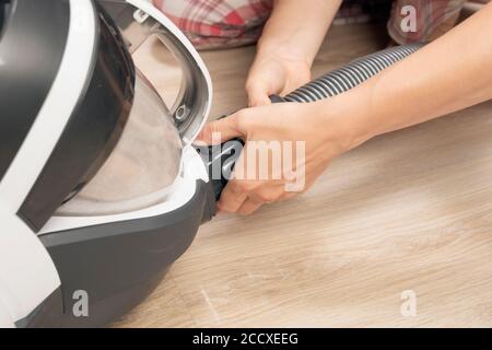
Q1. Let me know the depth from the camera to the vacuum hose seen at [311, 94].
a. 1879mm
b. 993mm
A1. b

